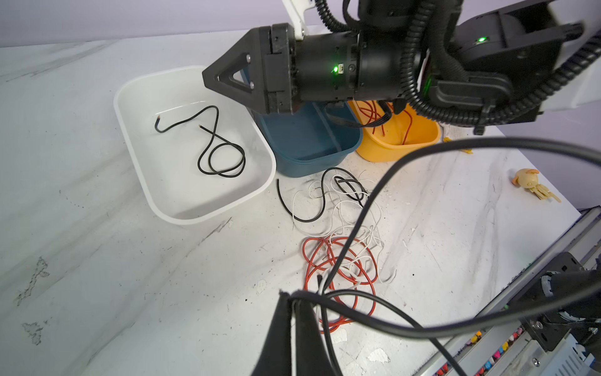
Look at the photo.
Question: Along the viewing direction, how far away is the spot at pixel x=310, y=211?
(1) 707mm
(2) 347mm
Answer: 2

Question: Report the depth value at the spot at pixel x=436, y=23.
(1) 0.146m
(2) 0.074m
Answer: 1

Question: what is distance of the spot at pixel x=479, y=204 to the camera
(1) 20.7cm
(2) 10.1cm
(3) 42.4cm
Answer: 3

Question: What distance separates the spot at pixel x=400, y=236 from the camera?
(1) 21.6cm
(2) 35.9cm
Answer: 2

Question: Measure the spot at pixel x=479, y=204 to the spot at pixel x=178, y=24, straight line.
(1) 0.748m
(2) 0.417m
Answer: 1

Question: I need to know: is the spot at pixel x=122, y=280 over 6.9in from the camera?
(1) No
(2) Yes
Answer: 2

